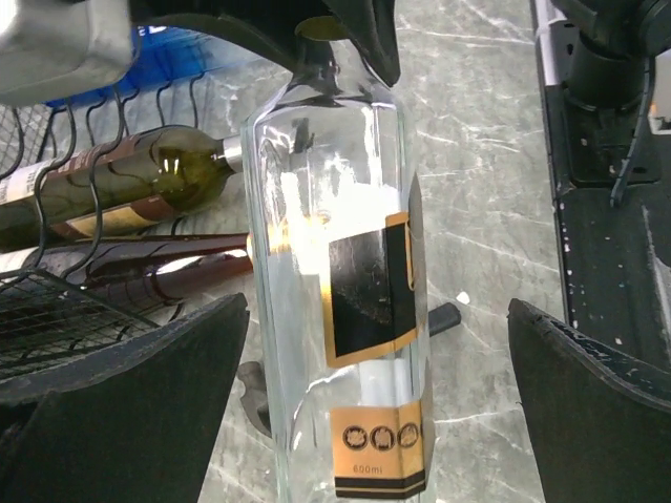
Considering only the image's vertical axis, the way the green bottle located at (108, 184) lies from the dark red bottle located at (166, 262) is up.
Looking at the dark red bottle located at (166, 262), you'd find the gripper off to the right in this shot.
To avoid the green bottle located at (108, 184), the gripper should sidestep right.
